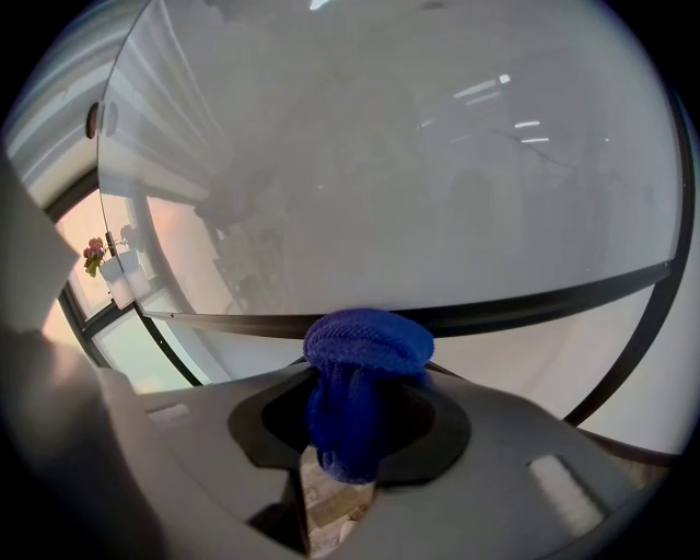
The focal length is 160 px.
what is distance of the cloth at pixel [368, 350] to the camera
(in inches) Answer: That's 3.0 inches.
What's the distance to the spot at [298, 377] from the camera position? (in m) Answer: That's 0.074 metres.
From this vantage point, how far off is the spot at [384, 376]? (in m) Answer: Approximately 0.073 metres.
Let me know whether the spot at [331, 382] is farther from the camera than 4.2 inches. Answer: no
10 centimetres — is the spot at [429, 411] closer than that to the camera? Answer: yes
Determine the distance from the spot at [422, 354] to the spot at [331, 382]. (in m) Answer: Roughly 0.050 metres in a straight line.
